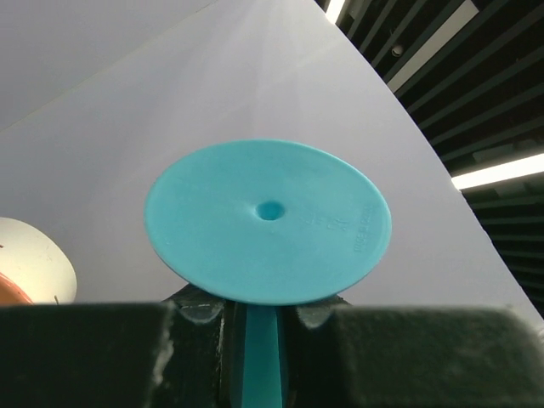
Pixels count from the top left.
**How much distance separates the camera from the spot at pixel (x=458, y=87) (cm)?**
It's roughly 223.7 centimeters from the lens.

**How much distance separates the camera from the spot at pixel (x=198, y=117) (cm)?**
69.9 centimeters, roughly.

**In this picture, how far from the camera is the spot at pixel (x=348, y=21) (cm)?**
Close to 280.2 centimeters.

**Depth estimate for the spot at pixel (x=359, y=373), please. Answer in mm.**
Its depth is about 30 millimeters.

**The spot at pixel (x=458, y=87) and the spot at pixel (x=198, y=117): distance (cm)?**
Somewhere around 220.5 centimeters.

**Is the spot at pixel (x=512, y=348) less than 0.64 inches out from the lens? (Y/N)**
N

